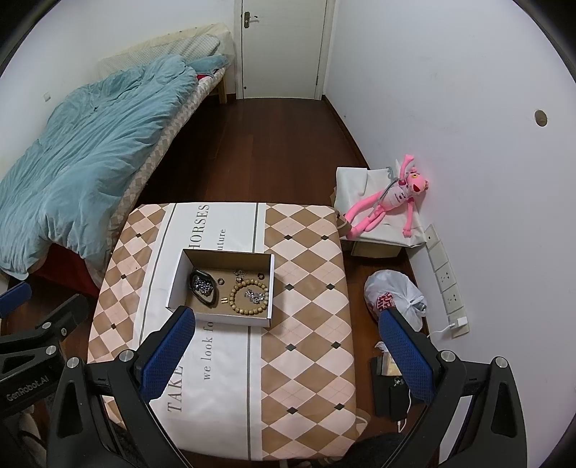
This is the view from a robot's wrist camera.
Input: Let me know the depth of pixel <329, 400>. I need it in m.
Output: I'd say 0.318 metres.
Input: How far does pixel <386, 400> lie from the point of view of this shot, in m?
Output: Estimated at 0.628 metres.
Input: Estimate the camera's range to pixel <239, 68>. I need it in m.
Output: Its depth is about 1.693 metres.
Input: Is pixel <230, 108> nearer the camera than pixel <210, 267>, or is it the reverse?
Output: Pixel <210, 267> is the nearer one.
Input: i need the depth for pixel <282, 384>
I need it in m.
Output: It's 0.334 metres away.
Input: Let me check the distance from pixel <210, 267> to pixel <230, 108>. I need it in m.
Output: I get 2.037 metres.
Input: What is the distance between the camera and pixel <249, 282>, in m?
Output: I'd estimate 0.432 metres.
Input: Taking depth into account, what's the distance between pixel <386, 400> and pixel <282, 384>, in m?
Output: About 0.594 metres apart.
